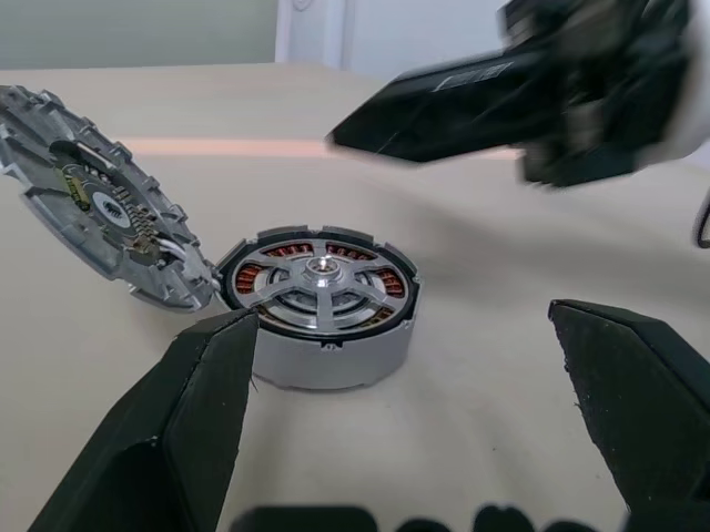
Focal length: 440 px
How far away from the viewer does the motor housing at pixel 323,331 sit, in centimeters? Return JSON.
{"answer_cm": 14.8}

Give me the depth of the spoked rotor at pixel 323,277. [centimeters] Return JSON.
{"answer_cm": 16.8}

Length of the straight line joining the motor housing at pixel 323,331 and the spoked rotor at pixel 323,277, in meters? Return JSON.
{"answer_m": 0.027}

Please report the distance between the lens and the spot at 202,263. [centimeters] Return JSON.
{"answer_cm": 15.3}

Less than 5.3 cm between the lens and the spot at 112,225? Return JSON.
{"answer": false}

